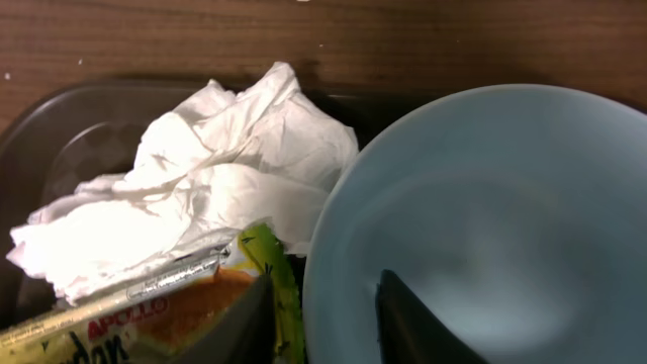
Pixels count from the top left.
From the hand's current position, the white napkin at (246, 155) is to the left.
Per the wrist feed, pointing the jaws at the white napkin at (246, 155) needs a move up.
